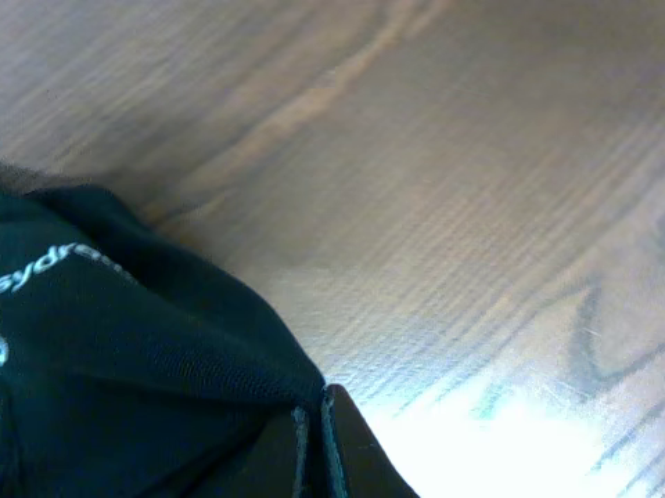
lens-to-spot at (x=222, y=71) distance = 26.4 cm
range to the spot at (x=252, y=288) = 24.6 cm
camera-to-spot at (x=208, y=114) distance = 26.0 cm
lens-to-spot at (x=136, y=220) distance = 24.6 cm
